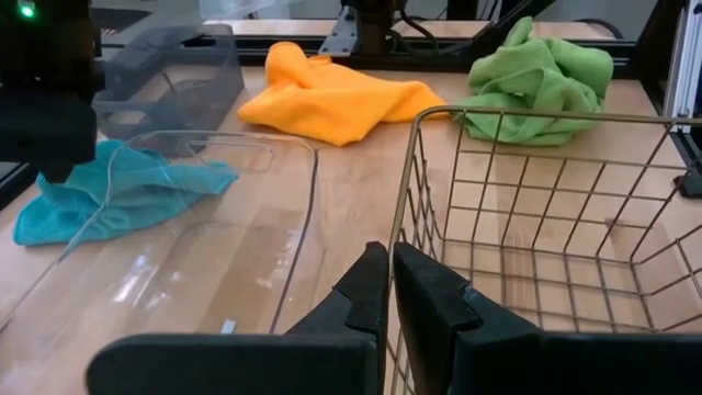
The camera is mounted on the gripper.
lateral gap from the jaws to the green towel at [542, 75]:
right 6.9 inches
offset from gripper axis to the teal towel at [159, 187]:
left 8.0 inches and down 2.0 inches
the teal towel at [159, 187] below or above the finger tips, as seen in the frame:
above
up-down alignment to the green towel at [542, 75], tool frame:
up 2.1 inches
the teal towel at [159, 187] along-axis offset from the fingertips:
9.2 inches
